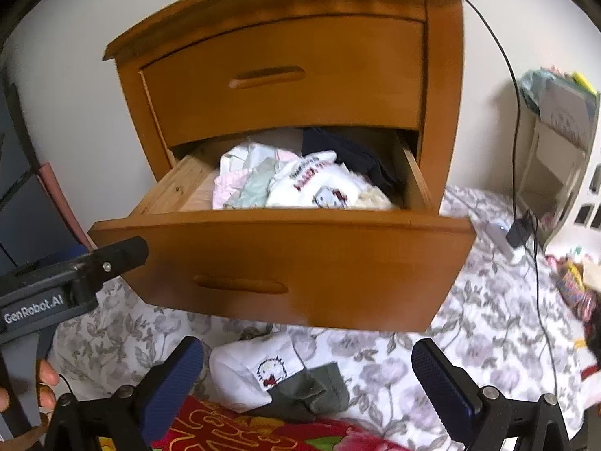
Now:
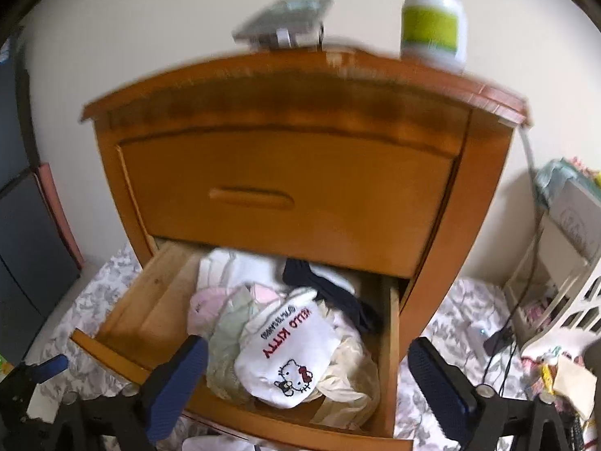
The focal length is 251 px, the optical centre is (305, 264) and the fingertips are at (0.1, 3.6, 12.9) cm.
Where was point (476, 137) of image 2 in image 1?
[433, 6]
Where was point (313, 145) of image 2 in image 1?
[313, 26]
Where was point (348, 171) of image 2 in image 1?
[343, 40]
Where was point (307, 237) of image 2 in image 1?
[319, 100]
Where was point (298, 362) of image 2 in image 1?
[331, 188]
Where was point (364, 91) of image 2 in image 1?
out of view
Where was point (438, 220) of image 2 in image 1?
[425, 72]
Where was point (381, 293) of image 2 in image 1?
[394, 163]
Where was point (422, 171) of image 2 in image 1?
[401, 34]
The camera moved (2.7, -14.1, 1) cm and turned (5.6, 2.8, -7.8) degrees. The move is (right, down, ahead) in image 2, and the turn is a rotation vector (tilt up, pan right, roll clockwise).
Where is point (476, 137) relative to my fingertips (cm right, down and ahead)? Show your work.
Same point in image 1: (433, 6)
Lens distortion: too large to triangulate
Depth ≈ 14.8 cm
Right of the camera ≈ 13.8 cm
Down from the camera ≈ -10.3 cm
Offset = (right, down, depth) - fingertips = (13.8, -10.3, 14.8) - (0.1, 3.6, 12.9) = (13.7, -13.9, 1.9) cm
Would the fingertips close on that exact spot? no
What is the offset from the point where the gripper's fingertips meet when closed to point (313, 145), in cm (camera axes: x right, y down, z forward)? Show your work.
Same point in image 1: (313, 26)
Lens distortion: too large to triangulate
Depth ≈ 19.8 cm
Right of the camera ≈ 0.7 cm
Down from the camera ≈ -10.2 cm
Offset = (right, down, depth) - fingertips = (0.7, -10.2, 19.8) - (0.1, 3.6, 12.9) = (0.6, -13.8, 6.9) cm
Would the fingertips close on that exact spot? no
